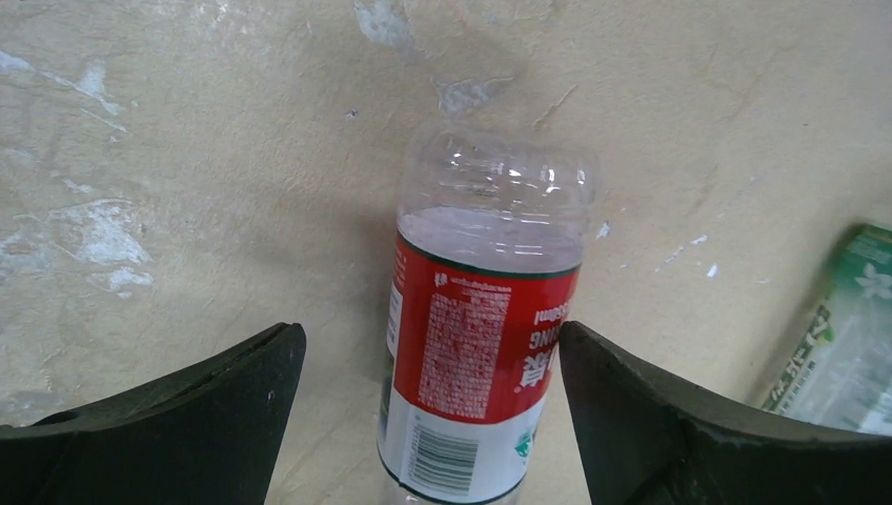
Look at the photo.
(1) Looking at the image, how far left or right of the fingertips is the bottle at pixel x=460, y=420?
Solution: right 1.0 cm
(2) Do we move right or left to line up with the red label?
Solution: right
